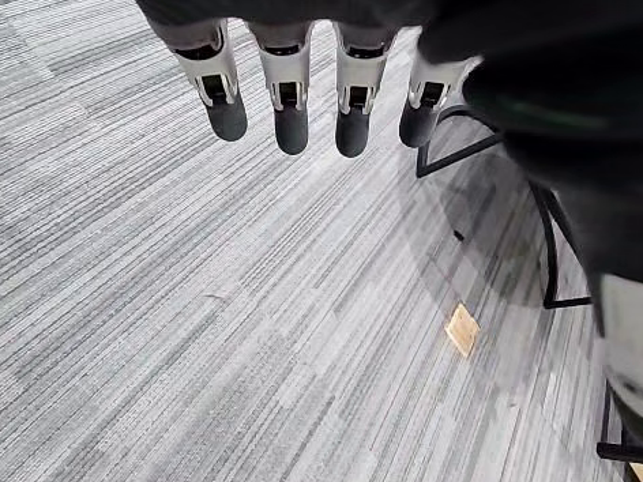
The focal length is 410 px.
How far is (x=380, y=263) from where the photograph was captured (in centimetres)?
84.0

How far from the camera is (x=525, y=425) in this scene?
3.325ft

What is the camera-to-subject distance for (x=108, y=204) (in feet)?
1.831

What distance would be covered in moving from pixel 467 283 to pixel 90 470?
2.780 ft

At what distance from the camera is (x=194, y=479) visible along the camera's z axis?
0.518 metres

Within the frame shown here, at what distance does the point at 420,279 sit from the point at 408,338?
14.3 centimetres

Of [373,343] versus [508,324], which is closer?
[373,343]

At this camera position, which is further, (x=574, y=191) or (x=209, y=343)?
(x=209, y=343)

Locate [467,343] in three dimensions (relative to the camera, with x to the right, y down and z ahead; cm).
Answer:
(34.4, 24.1, 95.4)

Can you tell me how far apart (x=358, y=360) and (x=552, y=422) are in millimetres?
730

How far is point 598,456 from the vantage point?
1.234 m

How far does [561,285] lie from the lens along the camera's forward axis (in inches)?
51.32

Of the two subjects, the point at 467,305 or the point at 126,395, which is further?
the point at 467,305

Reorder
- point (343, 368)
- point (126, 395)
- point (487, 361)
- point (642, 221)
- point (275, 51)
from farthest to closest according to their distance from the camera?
point (487, 361)
point (343, 368)
point (126, 395)
point (275, 51)
point (642, 221)

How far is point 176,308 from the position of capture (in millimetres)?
565

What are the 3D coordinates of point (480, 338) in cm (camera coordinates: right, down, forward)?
(38.8, 23.8, 99.2)

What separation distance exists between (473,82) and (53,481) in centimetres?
56.7

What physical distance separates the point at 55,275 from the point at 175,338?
6.29 inches

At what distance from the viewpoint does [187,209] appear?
619 mm

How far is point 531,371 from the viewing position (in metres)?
1.107

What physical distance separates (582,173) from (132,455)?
56.9 centimetres

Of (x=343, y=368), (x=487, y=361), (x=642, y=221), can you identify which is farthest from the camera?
(x=487, y=361)

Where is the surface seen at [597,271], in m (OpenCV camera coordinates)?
(0.051, 0.006, 0.074)
